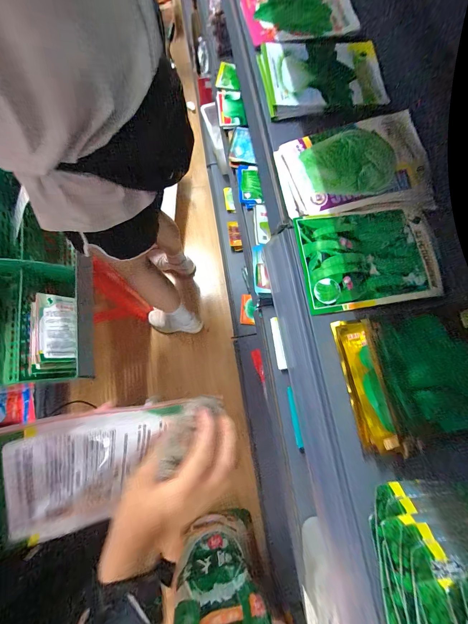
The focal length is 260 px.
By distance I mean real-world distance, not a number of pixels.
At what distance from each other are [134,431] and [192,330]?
94.1cm

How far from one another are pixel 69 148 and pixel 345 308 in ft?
1.39

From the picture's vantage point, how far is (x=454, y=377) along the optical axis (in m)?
0.28

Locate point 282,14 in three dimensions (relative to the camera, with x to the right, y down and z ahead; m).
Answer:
(0.087, -0.526, 0.468)

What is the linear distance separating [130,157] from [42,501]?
44.8cm

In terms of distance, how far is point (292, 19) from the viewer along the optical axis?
46.3cm

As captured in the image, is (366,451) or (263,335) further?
(263,335)

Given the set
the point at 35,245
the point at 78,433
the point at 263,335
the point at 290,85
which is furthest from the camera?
the point at 263,335

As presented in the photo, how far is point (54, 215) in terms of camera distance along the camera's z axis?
47.3 centimetres

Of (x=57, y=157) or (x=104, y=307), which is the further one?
(x=104, y=307)

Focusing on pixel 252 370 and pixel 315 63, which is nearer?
pixel 315 63

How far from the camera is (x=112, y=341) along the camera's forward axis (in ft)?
3.81

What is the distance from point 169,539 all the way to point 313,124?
1.824 ft

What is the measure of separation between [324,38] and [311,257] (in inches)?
17.45

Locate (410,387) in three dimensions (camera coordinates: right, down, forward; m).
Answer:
(0.188, 0.081, 0.281)

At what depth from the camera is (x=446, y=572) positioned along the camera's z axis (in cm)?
20.3

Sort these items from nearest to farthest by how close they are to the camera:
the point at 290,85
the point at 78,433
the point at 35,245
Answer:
the point at 78,433 → the point at 290,85 → the point at 35,245

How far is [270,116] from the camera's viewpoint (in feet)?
1.33

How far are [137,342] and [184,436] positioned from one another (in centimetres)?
105.6

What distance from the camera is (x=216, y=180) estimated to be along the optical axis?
53.04 inches

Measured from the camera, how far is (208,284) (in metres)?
1.92

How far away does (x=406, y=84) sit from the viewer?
672 mm

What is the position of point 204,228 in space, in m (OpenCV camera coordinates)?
(-0.193, -0.555, 1.748)
